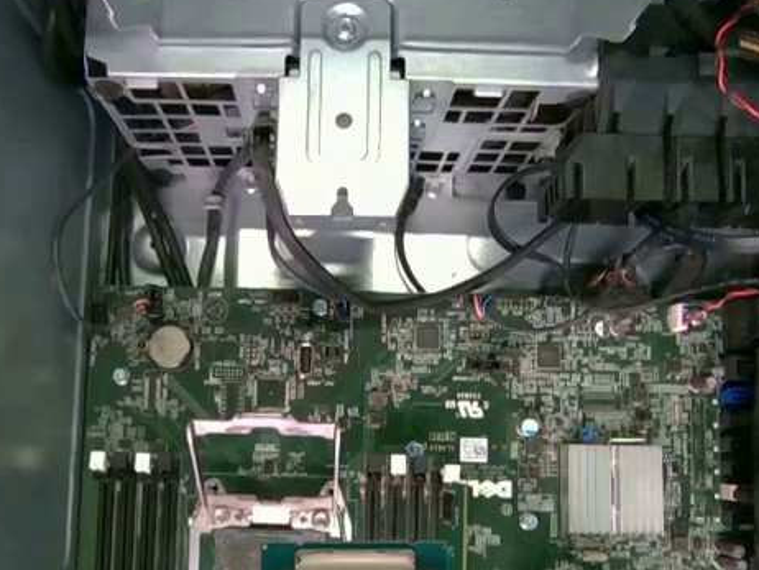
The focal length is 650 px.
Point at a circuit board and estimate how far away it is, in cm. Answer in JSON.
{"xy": [464, 414], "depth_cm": 30.9}
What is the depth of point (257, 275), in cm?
33.1
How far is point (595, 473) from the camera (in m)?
0.297
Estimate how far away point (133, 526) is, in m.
0.304
